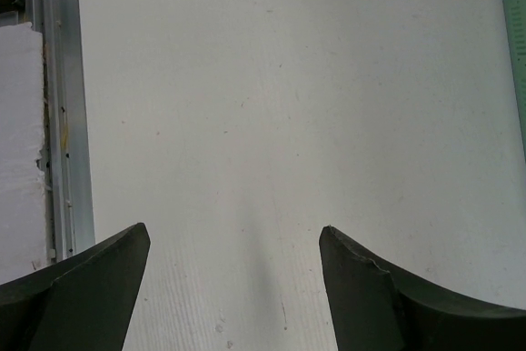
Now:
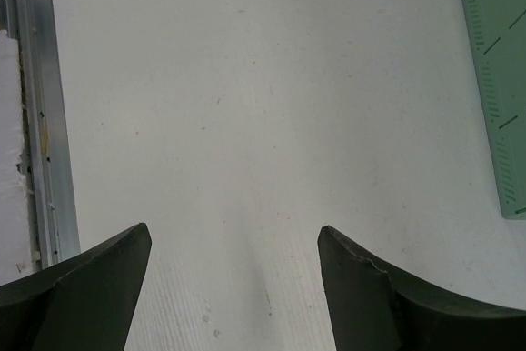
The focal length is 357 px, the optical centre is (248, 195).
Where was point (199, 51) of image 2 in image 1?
[224, 51]
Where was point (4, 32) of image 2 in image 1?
[29, 24]
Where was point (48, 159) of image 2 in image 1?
[67, 155]
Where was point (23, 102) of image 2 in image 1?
[45, 96]
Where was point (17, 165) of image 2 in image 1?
[37, 161]
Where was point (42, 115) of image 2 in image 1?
[63, 110]
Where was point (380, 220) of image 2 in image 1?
[404, 237]
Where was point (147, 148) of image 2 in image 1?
[167, 150]
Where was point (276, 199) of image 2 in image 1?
[297, 209]
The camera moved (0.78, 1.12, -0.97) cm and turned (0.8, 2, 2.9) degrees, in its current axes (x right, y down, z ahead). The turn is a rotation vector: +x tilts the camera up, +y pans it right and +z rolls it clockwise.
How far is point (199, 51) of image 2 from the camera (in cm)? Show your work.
Same point in image 1: (224, 51)
Lens distortion: small
Without the rotation = (224, 51) rotated by (-0.8, -2, -2.9) degrees = (204, 58)
Disparity in y = 58 - 51 = 7 px, too small to triangulate
Depth: about 37.5 cm
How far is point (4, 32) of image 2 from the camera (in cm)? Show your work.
Same point in image 1: (29, 24)
Lens distortion: small
Without the rotation = (29, 24) rotated by (-0.8, -2, -2.9) degrees = (4, 38)
Disparity in y = 38 - 32 = 6 px, too small to triangulate
Depth: about 38.7 cm
